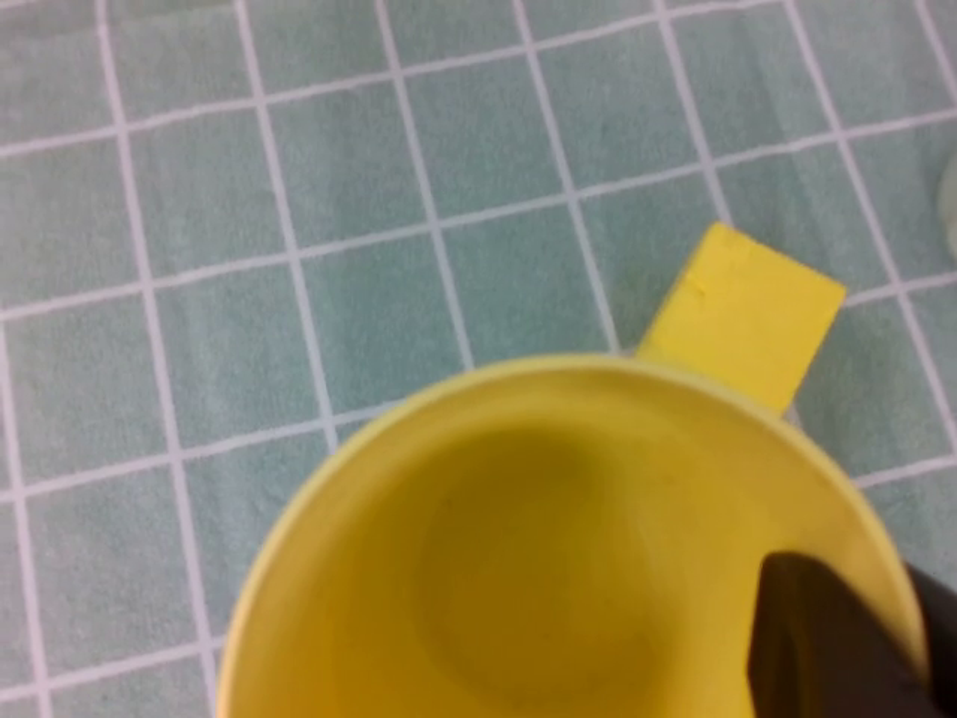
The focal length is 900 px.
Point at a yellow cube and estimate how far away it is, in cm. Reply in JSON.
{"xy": [745, 314], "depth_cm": 22.3}
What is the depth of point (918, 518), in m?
0.259
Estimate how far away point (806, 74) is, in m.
0.287
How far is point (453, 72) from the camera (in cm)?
28.3
